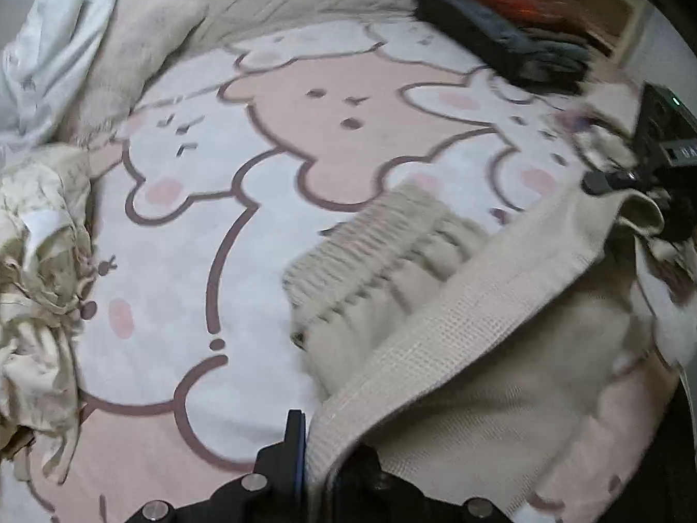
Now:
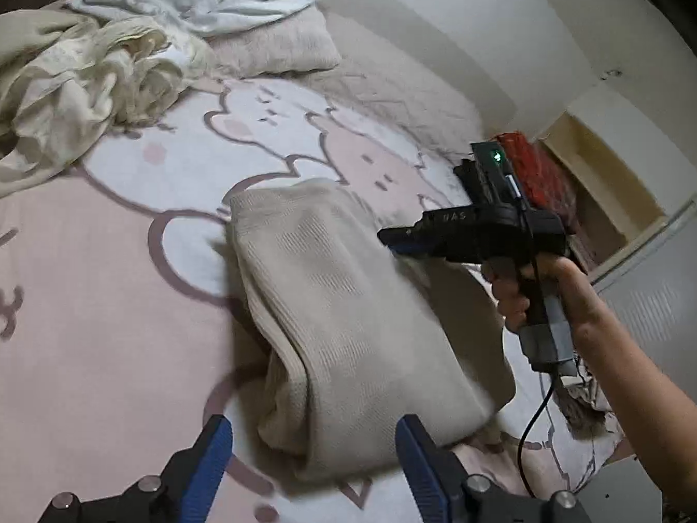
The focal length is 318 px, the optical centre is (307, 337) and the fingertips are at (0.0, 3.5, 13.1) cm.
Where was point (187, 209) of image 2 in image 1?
[188, 374]
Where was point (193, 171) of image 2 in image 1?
[166, 310]
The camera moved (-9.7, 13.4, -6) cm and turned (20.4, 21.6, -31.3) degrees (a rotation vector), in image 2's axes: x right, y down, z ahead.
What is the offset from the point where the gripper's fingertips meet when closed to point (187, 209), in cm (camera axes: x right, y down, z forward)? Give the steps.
Match in image 1: (188, 374)
Lens distortion: noticeable, but triangulation still works here
Without the rotation = (188, 374) rotated by (-20.4, -21.6, 31.3) degrees = (-34, 384)
Disparity in x = -34 - 187 = -221 px
Pixels from centre = -34 - 307 = -341 px
Depth = (focal length * move right - pixels from centre * move ahead) / disparity = (318 * (-9.7) - (-341) * (-6)) / (-221) = (-3084.6 - 2046) / (-221) = -5130.6 / (-221) = 23.2 cm
Right of the camera: about -9.9 cm
Down from the camera: about -10.5 cm
Offset = (right, down, depth) - fingertips = (-9.9, -10.5, 23.2) - (0.0, 3.5, 13.1) = (-9.9, -14.0, 10.1) cm
Would closing now pinch that exact spot? no
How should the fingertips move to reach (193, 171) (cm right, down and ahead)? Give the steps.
Match in image 1: (166, 310)
Lens distortion: noticeable, but triangulation still works here
Without the rotation = (166, 310) rotated by (-20.4, -21.6, 31.3) degrees = (8, 301)
Disparity in x = 8 - 193 = -185 px
Pixels from centre = 8 - 307 = -299 px
Depth = (focal length * move right - pixels from centre * move ahead) / disparity = (318 * (-9.7) - (-299) * (-6)) / (-185) = (-3084.6 - 1794) / (-185) = -4878.6 / (-185) = 26.4 cm
Right of the camera: about -11.1 cm
Down from the camera: about -16.2 cm
Offset = (right, down, depth) - fingertips = (-11.1, -16.2, 26.4) - (0.0, 3.5, 13.1) = (-11.1, -19.7, 13.3) cm
Would closing now pinch that exact spot? no
